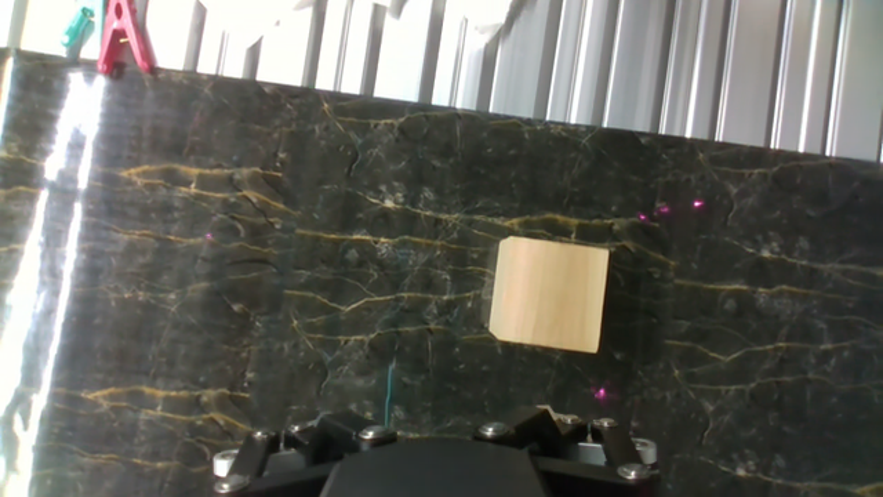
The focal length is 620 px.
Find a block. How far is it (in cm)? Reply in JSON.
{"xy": [549, 293], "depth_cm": 36.4}
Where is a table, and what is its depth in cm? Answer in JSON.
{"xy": [247, 236], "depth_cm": 41.7}
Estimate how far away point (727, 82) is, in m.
0.434
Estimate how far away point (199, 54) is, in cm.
42.3
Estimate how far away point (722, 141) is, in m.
0.431
